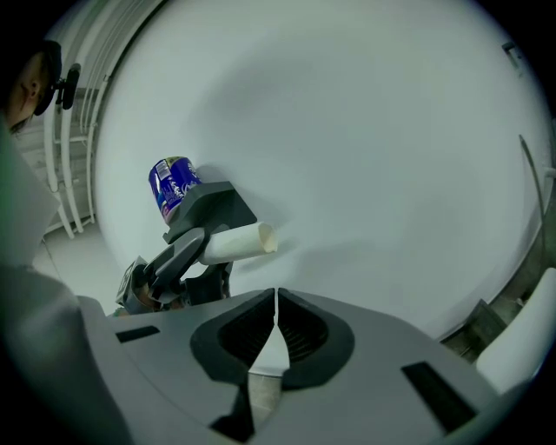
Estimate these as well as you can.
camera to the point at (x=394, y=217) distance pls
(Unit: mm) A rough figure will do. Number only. 187
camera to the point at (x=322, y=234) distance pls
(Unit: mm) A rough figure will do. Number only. 233
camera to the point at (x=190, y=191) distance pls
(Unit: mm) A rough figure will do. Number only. 166
